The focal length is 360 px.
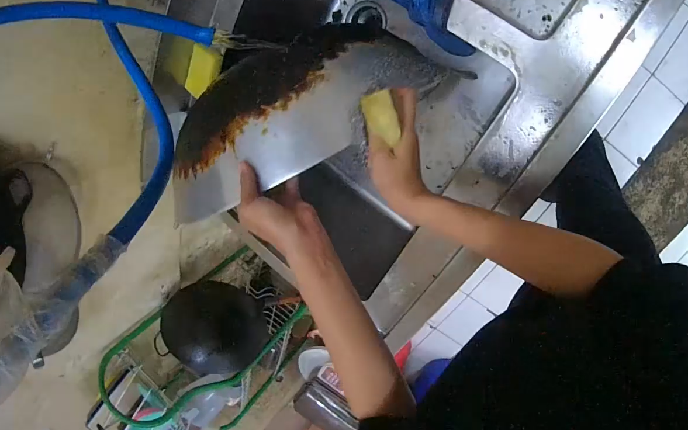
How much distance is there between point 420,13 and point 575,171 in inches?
15.32

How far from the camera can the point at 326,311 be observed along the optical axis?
361 millimetres

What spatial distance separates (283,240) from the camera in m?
0.360

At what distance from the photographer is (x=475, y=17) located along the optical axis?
1.253 feet

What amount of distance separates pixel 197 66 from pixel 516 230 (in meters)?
0.657

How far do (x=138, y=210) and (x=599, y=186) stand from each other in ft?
2.048

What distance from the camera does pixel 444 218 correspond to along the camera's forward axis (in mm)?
352

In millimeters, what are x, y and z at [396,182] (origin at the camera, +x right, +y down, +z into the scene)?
(55, -34, 374)

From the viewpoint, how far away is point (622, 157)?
95.5 centimetres

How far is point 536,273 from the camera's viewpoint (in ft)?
1.006

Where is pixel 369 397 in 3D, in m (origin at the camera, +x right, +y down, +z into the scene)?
(0.019, 0.204, 0.366)

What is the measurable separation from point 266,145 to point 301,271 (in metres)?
0.149

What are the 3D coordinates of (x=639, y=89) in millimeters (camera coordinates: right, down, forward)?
(942, -415, 827)

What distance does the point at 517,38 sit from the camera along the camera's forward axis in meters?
0.367

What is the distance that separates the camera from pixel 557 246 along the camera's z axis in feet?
0.990

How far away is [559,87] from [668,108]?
3.078ft

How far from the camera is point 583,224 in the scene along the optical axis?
1.606 ft
